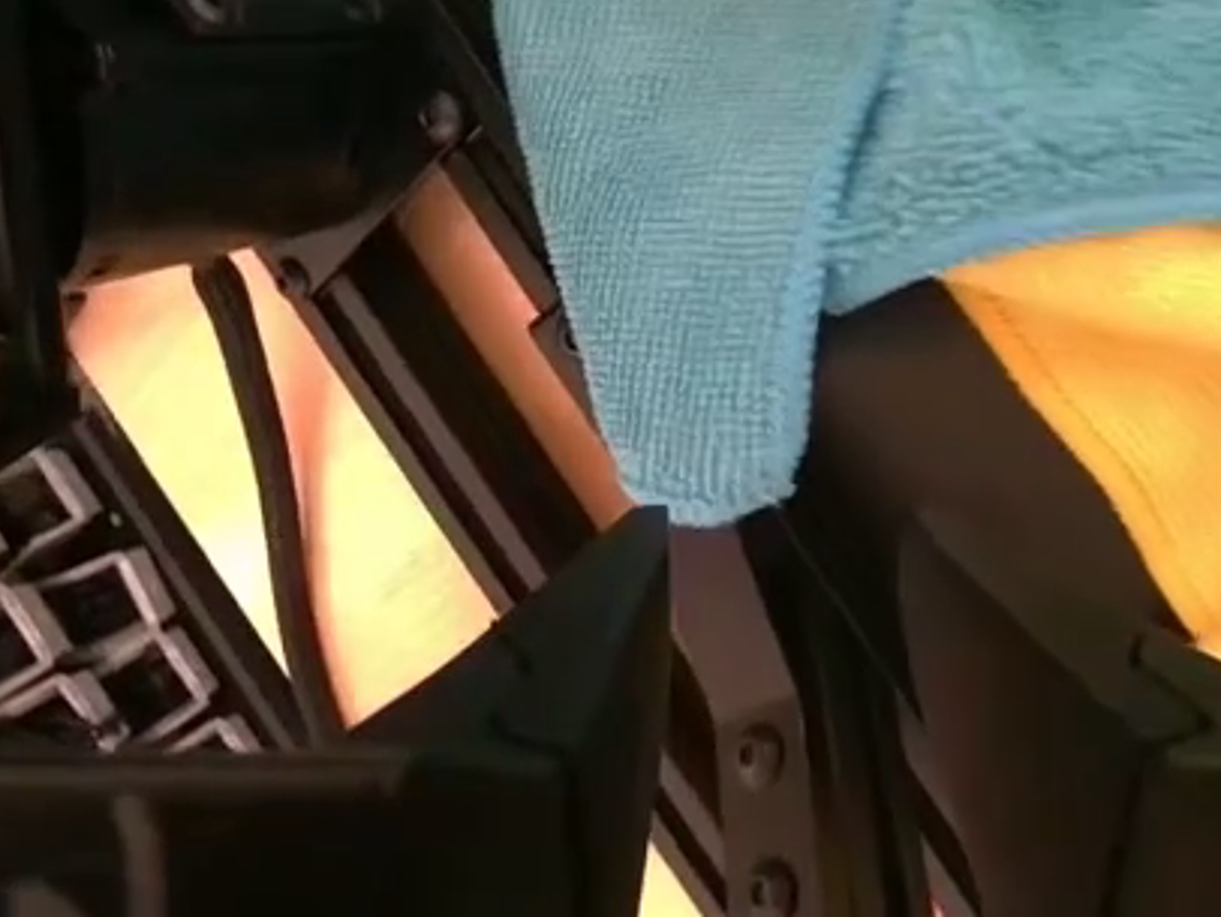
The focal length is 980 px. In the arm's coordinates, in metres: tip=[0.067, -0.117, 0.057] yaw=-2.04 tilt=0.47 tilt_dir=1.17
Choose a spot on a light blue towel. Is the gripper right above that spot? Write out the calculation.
Light blue towel: at (723, 166)
Where the gripper would land: (913, 399)
Gap right in the picture: about -0.024 m
Gap up in the picture: about 0.037 m
Picture right, in the arm's axes = (cos(yaw), sin(yaw)) = (cos(-2.04), sin(-2.04)) = (-0.452, -0.892)
Picture up, in the arm's axes = (-sin(yaw), cos(yaw)) = (0.892, -0.452)
Move = gap right * picture right + gap up * picture up = -0.024 * (-0.452, -0.892) + 0.037 * (0.892, -0.452) = (0.044, 0.005) m
Target = tip + move = (0.067, -0.117) + (0.044, 0.005) = (0.111, -0.112) m
Length of the move = sqrt(0.044^2 + 0.005^2) = 0.044 m
Lined up (within 0.02 m)? 0.044 >= 0.02, so no
